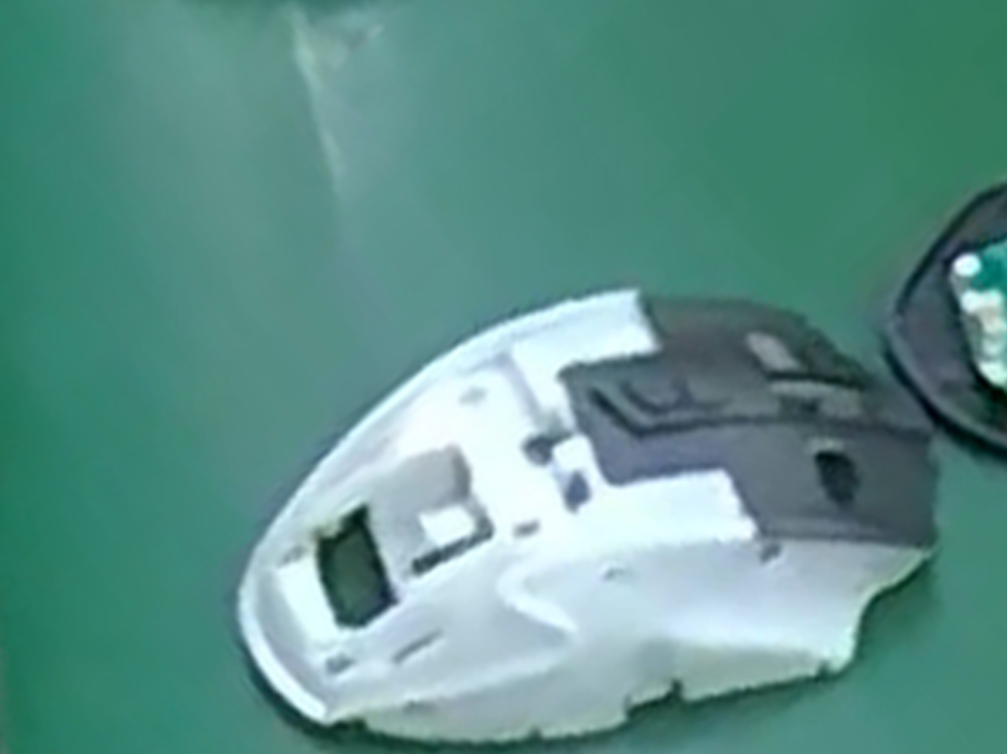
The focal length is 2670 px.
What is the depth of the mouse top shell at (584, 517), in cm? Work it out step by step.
Edge pixels: (236, 606), (929, 427)
Actual span: about 12.1 cm
Span in pixels = sqrt((929 - 236)^2 + (606 - 427)^2) = 716 px
Distance from the camera = focal length * actual span / span in pixels = 2670 * 12.1 / 716 = 45.1 cm
